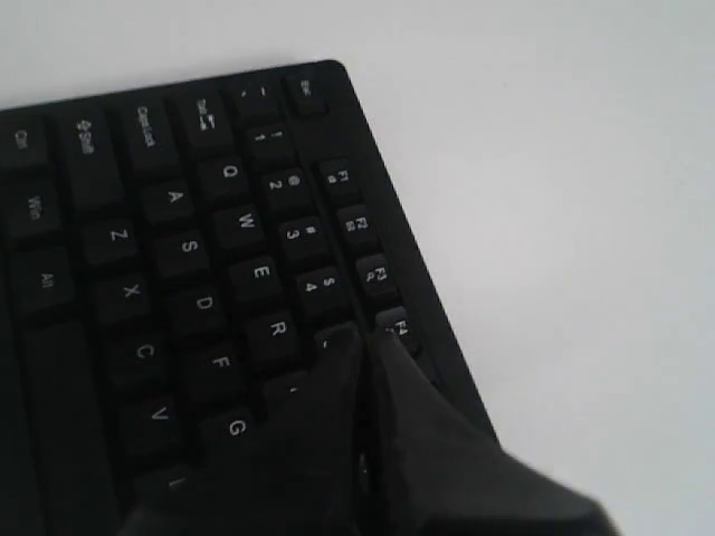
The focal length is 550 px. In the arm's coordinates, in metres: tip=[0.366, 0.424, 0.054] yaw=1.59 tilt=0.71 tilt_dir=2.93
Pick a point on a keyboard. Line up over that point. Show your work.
Keyboard: at (199, 226)
Where the gripper would land: (317, 412)
Error right in the picture ≈ -0.042 m
Error up in the picture ≈ 0.057 m
Picture right, in the arm's axes = (cos(yaw), sin(yaw)) = (cos(1.59), sin(1.59)) = (-0.019, 1.000)
Picture up, in the arm's axes = (-sin(yaw), cos(yaw)) = (-1.000, -0.019)
Move = error right · picture right + error up · picture up = -0.042 · (-0.019, 1.000) + 0.057 · (-1.000, -0.019) = (-0.056, -0.043) m
Target = tip + move = (0.366, 0.424) + (-0.056, -0.043) = (0.310, 0.381) m
Length of the move = √((-0.056)² + (-0.043)²) = 0.071 m
Lined up to begin with (within 0.02 m)? 0.071 ≥ 0.02, so no
